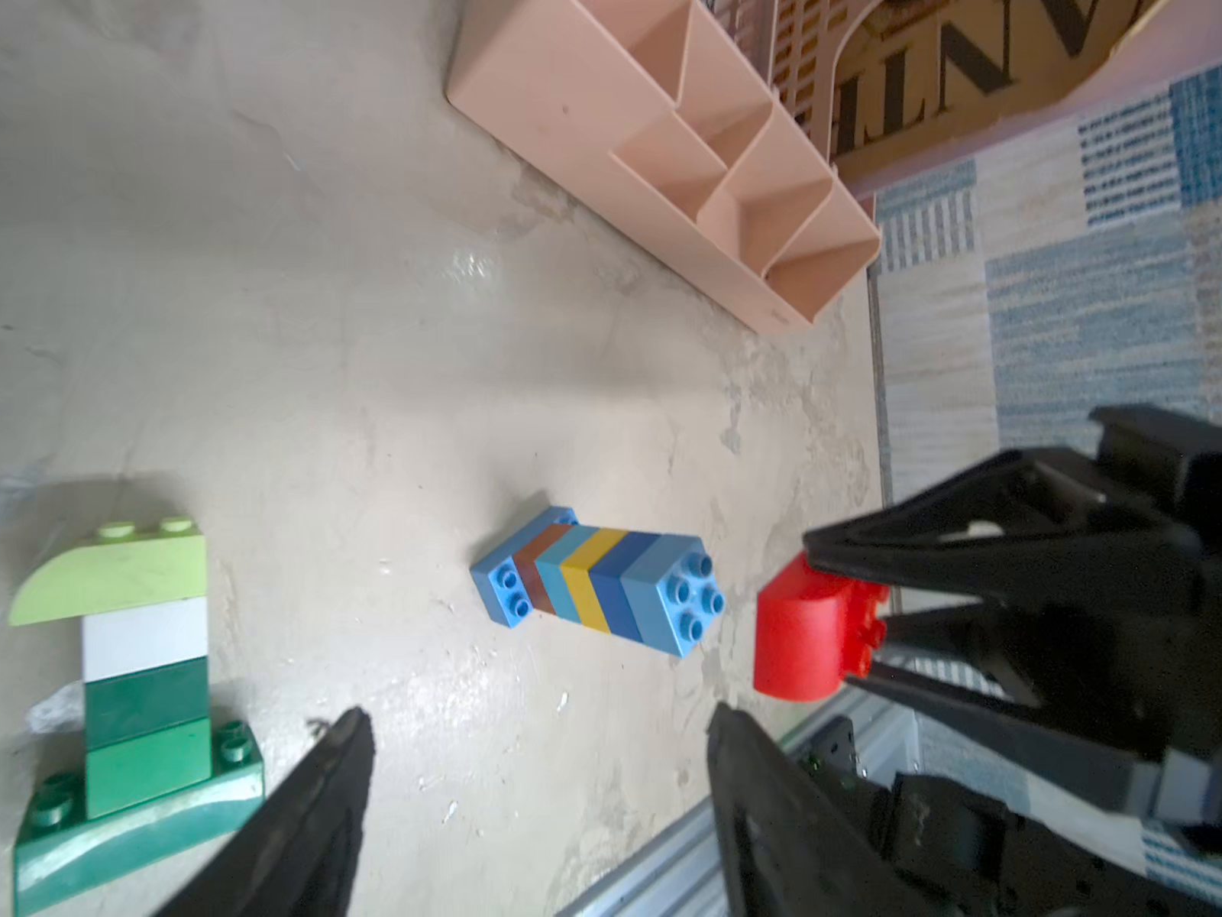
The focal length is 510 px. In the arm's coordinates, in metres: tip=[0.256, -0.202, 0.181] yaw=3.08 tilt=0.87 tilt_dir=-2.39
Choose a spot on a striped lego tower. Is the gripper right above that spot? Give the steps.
Striped lego tower: pixel (628, 584)
Going straight down, the gripper lands at: (313, 610)
Error right in the image ~ 0.091 m
Error up in the image ~ 0.012 m
Image right, in the arm's axes = (cos(yaw), sin(yaw)) = (cos(3.08), sin(3.08)) = (-0.998, 0.062)
Image up, in the arm's axes = (-sin(yaw), cos(yaw)) = (-0.062, -0.998)
Move = error right * image right + error up * image up = 0.091 * (-0.998, 0.062) + 0.012 * (-0.062, -0.998) = (-0.092, -0.006) m
New position = tip + move = (0.256, -0.202) + (-0.092, -0.006) = (0.164, -0.208) m
Length of the move = sqrt((-0.092)**2 + (-0.006)**2) = 0.092 m
Lined up (within 0.02 m)? 0.092 >= 0.02, so no
